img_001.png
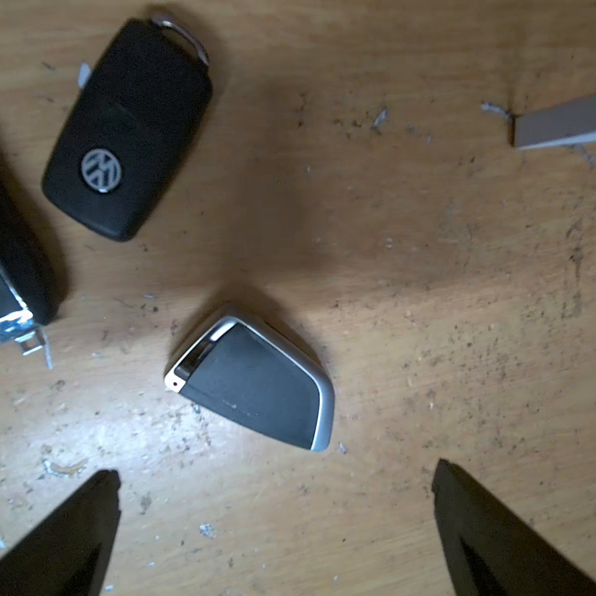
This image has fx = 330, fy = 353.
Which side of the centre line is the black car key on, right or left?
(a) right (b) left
(b)

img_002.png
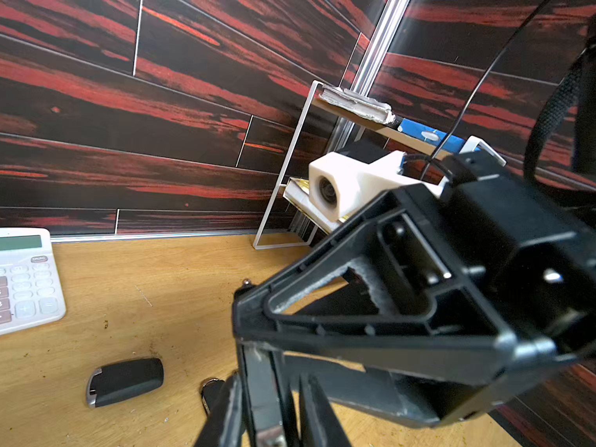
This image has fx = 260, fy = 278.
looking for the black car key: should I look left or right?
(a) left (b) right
(a)

